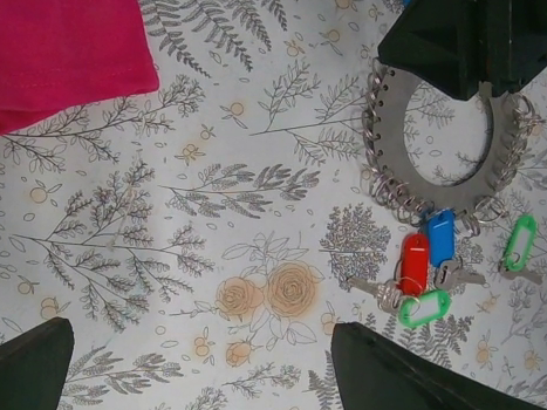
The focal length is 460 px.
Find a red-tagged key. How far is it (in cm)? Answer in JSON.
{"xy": [415, 261], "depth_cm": 34.4}
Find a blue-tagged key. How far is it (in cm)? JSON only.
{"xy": [440, 234], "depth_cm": 34.7}
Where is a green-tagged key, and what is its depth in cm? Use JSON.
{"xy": [421, 311], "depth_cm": 35.5}
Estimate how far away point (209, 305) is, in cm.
30.3
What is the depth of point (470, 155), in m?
0.355
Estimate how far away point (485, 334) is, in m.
0.383
